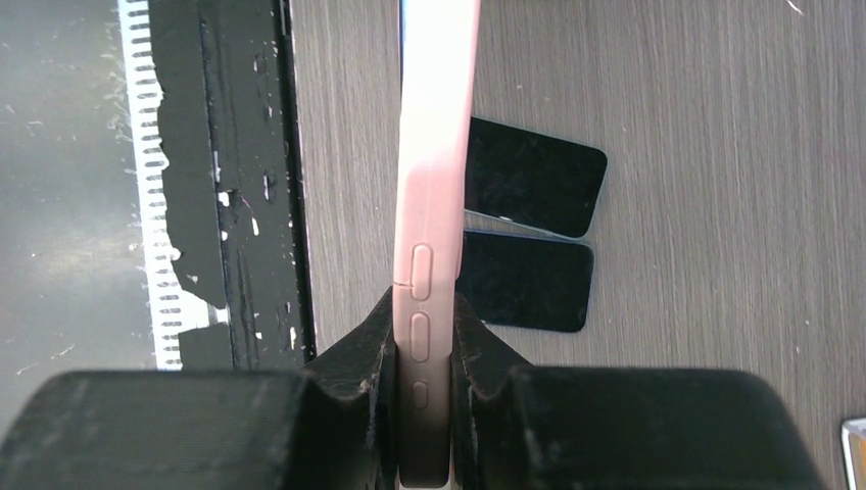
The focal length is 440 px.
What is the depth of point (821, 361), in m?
0.330
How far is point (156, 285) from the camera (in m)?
0.363
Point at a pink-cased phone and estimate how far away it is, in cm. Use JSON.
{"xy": [440, 35], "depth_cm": 7.3}
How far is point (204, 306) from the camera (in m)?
0.361
